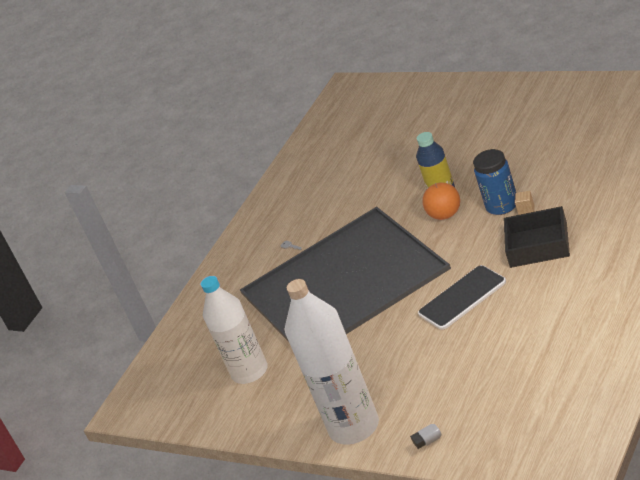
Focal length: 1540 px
The scene depth at the bottle located at (432, 161) is 2.91 m.
The spot at pixel (373, 428) and the spot at pixel (296, 474) are 1.32 m apart.
A straight line from the block located at (524, 202) to the jar located at (495, 181) would be 0.07 m long.
The distance between the lens and the jar located at (495, 181) is 2.81 m.
The image puts the block located at (524, 202) at a depth of 2.82 m.
The spot at pixel (373, 428) is at a depth of 2.52 m.
The real-world distance between the tray located at (536, 237) and the bottle located at (432, 161) is approximately 0.27 m.
